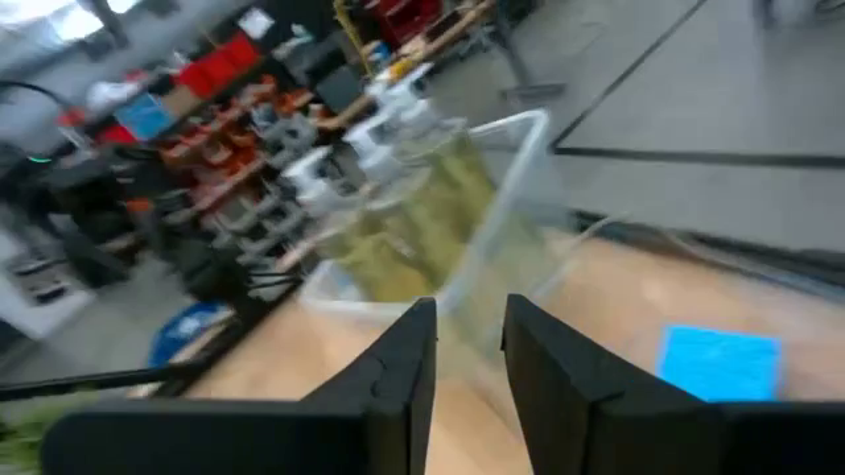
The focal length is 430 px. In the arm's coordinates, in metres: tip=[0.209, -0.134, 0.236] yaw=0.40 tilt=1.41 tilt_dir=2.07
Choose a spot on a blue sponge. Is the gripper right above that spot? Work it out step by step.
Blue sponge: at (720, 363)
Spot straight below the gripper: below the picture
Offset right in the picture ≈ 0.080 m
Offset up in the picture ≈ 0.100 m
Picture right, in the arm's axes = (cos(yaw), sin(yaw)) = (cos(0.40), sin(0.40)) = (0.921, 0.389)
Picture up, in the arm's axes = (-sin(yaw), cos(yaw)) = (-0.389, 0.921)
Move = offset right × picture right + offset up × picture up = 0.080 × (0.921, 0.389) + 0.100 × (-0.389, 0.921) = (0.035, 0.123) m
New position = tip + move = (0.209, -0.134) + (0.035, 0.123) = (0.244, -0.011) m
Length of the move = √(0.035² + 0.123²) = 0.128 m
Lined up (within 0.02 m)? 0.128 ≥ 0.02, so no
